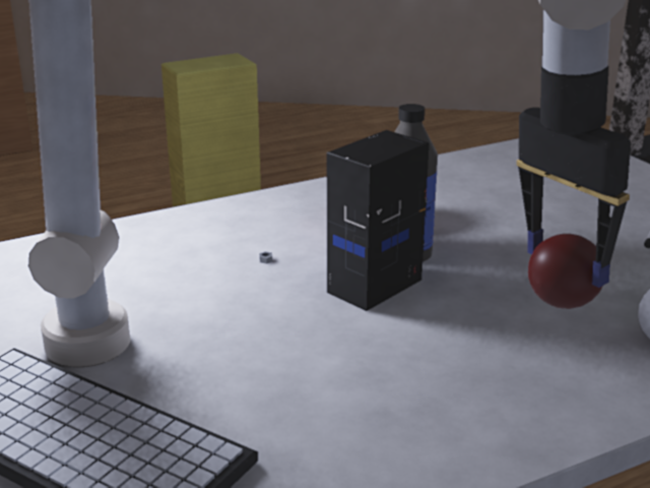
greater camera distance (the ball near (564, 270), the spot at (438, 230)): spot at (438, 230)
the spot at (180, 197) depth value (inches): 87.6
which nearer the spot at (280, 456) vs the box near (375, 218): spot at (280, 456)
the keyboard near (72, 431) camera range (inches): 31.2
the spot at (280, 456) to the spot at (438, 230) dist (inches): 19.1
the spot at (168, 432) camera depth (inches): 31.2
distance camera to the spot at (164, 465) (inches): 29.6
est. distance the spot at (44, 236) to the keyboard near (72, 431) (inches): 7.4
